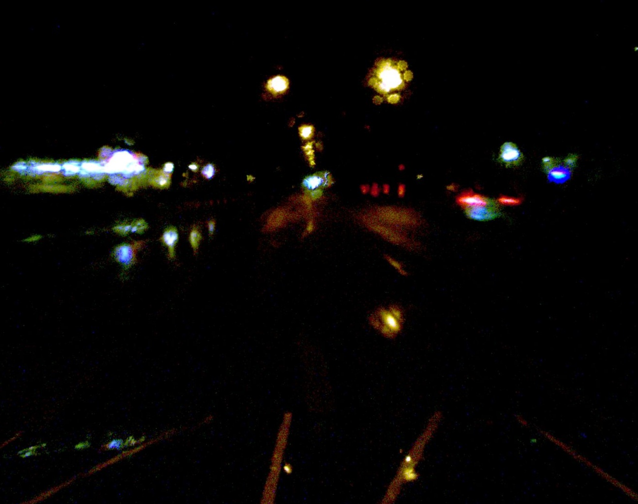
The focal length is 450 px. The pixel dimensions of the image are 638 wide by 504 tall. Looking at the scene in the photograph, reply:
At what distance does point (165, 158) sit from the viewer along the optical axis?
3521cm

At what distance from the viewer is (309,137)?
6177cm

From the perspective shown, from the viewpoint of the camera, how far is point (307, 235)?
1560 centimetres

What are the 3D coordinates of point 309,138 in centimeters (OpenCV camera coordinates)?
(-124, -1607, 6196)

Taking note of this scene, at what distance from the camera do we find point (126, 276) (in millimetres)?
7835

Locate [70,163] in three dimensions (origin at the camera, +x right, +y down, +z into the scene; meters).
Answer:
(-18.62, -6.56, 31.75)

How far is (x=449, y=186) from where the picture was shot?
161ft

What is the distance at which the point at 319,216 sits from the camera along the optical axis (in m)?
25.2

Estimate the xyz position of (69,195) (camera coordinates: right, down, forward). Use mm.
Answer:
(-16684, -3699, 28674)

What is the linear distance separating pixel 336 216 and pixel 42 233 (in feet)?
47.2

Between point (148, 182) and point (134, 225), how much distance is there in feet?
65.5

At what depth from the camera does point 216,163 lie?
38280mm

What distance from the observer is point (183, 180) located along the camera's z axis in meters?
32.1

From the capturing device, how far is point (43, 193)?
33428 mm
